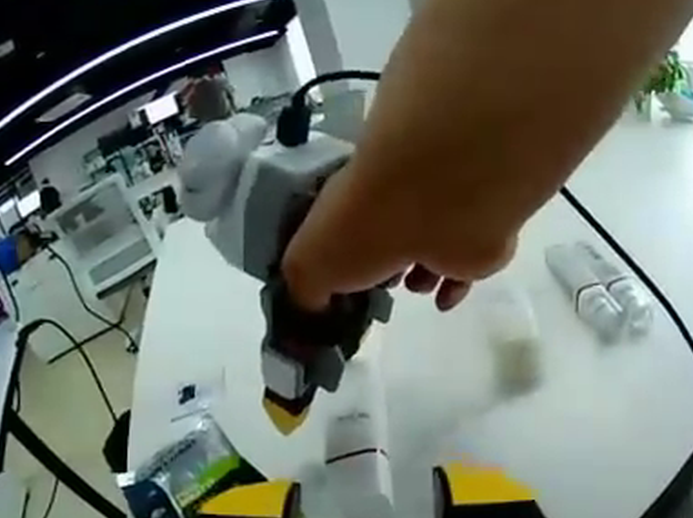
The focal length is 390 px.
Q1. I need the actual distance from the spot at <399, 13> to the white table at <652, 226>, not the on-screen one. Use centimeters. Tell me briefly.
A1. About 295.3 centimetres, straight-line.

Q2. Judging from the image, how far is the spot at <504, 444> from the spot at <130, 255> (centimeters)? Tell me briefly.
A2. They're about 194.6 centimetres apart.

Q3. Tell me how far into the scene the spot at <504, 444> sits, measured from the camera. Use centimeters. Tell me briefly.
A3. 22.2 centimetres from the camera.

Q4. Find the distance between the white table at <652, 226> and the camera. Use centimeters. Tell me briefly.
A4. Close to 38.6 centimetres.

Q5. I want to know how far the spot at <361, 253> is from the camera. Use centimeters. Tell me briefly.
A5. Looks like 14.0 centimetres.

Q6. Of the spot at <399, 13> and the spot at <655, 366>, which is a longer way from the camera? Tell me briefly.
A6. The spot at <399, 13>.

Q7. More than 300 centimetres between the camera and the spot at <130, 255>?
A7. No.

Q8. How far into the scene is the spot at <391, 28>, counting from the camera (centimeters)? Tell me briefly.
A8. Its depth is about 265.0 centimetres.

